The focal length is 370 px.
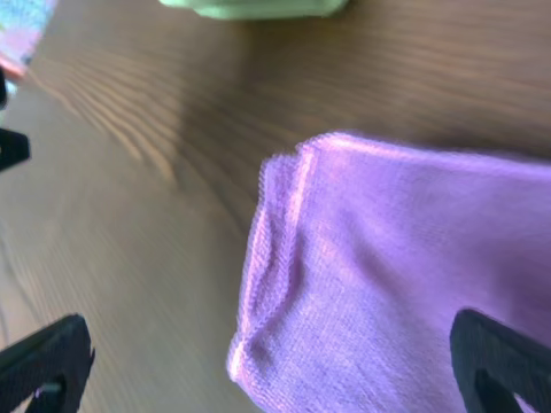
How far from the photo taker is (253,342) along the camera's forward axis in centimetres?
14.6

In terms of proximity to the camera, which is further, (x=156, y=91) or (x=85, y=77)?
(x=85, y=77)

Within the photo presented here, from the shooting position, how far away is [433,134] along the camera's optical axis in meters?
0.171

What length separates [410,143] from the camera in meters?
0.177

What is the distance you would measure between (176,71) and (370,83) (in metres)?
0.186

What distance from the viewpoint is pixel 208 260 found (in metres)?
0.235

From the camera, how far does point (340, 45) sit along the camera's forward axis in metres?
0.217

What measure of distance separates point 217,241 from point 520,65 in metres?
0.178

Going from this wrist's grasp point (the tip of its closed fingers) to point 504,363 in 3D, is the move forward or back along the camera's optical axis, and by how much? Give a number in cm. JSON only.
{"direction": "back", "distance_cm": 1.9}

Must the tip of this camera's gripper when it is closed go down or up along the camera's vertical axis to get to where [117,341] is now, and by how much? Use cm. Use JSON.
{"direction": "down", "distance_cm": 6.5}

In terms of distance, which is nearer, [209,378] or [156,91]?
[209,378]

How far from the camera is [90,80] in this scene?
423 millimetres

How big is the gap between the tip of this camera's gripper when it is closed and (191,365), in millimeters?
149

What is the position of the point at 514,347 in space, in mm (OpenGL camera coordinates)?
(46, -27, -73)

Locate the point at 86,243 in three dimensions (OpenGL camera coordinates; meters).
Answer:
(-0.171, -0.034, -0.330)

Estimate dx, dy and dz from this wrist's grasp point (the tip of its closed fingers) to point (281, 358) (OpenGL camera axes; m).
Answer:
(0.006, -0.024, -0.048)

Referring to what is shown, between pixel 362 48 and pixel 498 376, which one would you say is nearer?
pixel 498 376

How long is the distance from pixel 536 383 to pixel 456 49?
0.155 m

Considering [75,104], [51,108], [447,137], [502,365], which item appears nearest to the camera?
[502,365]

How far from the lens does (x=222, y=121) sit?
262mm

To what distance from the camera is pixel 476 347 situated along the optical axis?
8.5cm

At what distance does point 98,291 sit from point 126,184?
0.304 ft

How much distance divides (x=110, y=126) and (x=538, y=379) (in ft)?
1.236

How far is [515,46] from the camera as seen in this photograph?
0.526 ft

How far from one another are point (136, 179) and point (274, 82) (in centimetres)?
14.7

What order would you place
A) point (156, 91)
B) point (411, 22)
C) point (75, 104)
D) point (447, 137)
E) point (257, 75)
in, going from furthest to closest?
point (75, 104) → point (156, 91) → point (257, 75) → point (411, 22) → point (447, 137)

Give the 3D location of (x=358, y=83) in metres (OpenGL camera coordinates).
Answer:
(0.045, 0.067, -0.202)
